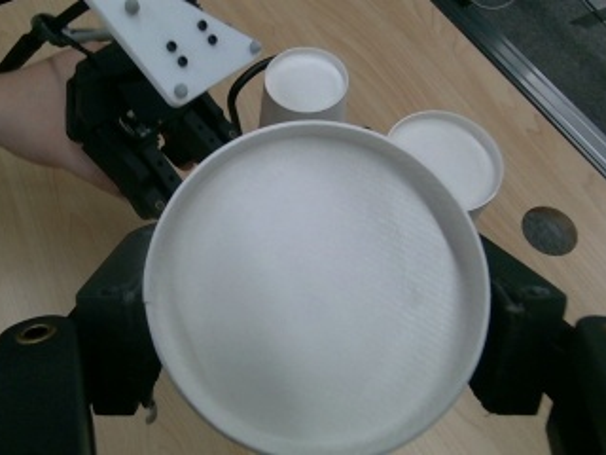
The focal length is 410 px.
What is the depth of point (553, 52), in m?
1.25
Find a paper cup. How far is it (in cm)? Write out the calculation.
Pixel: (303, 93)
Edge pixels: (264, 87), (347, 87)
Size in the image = 347 - 264 = 83 px
Physical size ≈ 5.4 cm
Depth = focal length × physical size / size in the image = 410 × 5.4 / 83 = 26.7 cm
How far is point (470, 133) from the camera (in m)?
0.38
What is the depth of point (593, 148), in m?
1.09
